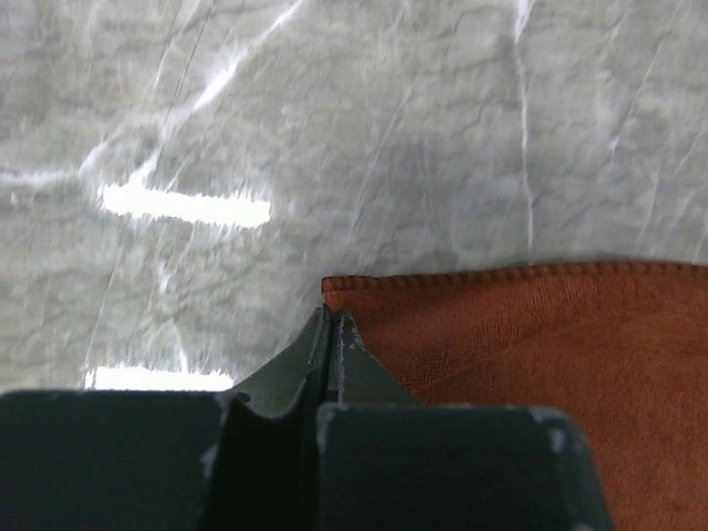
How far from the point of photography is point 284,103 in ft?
0.47

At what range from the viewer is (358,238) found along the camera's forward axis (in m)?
0.15

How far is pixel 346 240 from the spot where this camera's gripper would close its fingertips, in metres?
0.03

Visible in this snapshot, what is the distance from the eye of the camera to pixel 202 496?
0.03 m

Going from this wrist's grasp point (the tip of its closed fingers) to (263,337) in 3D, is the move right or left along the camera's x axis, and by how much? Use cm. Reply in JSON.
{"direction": "left", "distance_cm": 2.5}

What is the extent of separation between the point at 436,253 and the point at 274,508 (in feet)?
0.37

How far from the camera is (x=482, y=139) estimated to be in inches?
5.97

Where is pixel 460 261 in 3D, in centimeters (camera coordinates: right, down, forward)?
(3.9, -0.2, 15.6)

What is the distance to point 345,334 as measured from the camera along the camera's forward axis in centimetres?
11.7

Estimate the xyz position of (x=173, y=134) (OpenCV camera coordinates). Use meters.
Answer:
(-0.059, -0.044, 0.141)

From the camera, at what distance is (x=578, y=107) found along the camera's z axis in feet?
0.50

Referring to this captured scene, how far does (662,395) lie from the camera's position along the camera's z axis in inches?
6.48

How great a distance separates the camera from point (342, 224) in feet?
0.49

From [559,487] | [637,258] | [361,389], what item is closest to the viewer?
[559,487]

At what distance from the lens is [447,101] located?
14.9cm

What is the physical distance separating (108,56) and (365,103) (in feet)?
0.27

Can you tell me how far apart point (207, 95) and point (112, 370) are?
0.324ft

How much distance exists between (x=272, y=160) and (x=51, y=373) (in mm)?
105

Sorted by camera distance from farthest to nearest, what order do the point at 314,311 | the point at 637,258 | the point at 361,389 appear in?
the point at 637,258, the point at 314,311, the point at 361,389

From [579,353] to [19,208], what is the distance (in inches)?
7.90

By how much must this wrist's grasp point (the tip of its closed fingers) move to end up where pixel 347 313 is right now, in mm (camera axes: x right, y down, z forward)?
(4, -3, -9)

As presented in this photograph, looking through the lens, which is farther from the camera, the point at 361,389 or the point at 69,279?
the point at 69,279

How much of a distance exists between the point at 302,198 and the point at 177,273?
5.0 centimetres

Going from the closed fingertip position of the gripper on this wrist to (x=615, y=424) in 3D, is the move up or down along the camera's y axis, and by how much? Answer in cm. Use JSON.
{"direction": "down", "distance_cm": 4.2}

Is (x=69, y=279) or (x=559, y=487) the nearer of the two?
(x=559, y=487)

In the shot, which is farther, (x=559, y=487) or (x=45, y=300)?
(x=45, y=300)

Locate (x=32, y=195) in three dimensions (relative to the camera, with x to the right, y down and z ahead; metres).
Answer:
(-0.104, -0.024, 0.139)
